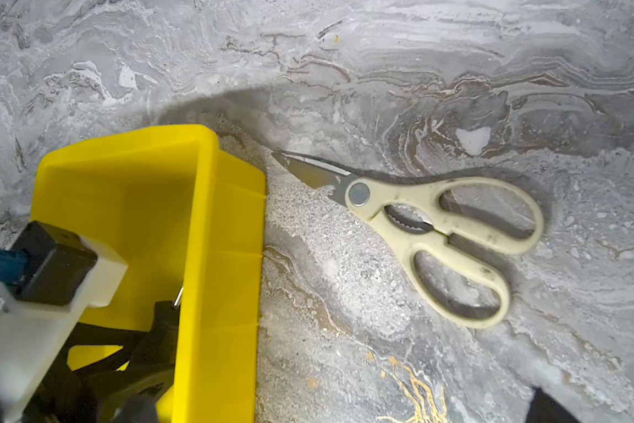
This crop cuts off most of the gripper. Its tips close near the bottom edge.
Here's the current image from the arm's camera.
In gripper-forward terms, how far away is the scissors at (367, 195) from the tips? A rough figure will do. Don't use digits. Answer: seventeen centimetres
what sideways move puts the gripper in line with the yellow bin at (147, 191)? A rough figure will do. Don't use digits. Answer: left: eighteen centimetres
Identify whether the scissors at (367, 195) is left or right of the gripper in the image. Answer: right
